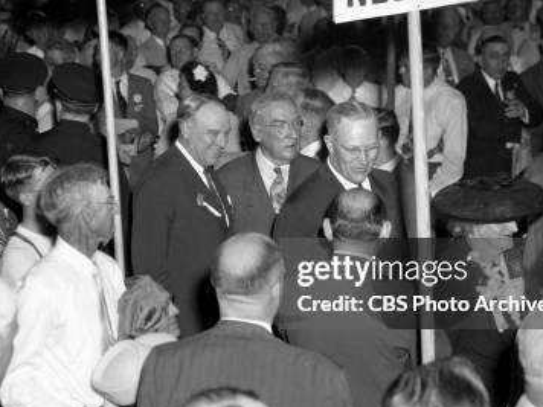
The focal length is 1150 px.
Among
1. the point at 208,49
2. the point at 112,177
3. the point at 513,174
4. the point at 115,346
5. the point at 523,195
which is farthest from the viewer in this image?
the point at 208,49

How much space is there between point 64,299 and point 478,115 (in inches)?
196

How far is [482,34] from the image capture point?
34.7 ft

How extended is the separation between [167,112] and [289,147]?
234cm

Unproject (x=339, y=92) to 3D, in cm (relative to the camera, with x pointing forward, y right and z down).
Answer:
(763, 45, -74)

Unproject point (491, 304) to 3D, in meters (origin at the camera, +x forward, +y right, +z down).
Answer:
(4.31, 0.81, 0.37)

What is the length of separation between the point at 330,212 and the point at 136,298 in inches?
33.0

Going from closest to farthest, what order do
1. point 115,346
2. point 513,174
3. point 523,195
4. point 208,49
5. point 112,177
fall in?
point 115,346
point 523,195
point 112,177
point 513,174
point 208,49

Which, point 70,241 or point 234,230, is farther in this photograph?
point 234,230

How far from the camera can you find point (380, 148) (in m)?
6.08

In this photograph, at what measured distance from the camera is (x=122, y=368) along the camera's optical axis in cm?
374

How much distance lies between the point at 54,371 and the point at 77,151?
251cm

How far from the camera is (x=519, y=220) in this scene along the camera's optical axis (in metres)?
4.65

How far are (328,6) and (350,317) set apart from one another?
1001 centimetres

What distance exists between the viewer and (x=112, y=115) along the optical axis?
18.0 ft

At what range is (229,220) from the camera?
5718 mm

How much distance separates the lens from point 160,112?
26.5 feet

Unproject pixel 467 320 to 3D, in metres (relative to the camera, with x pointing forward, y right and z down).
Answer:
(4.34, 0.72, 0.43)

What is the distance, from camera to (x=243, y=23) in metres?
13.6

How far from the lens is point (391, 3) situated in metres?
4.19

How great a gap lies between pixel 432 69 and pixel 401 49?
4.38 ft
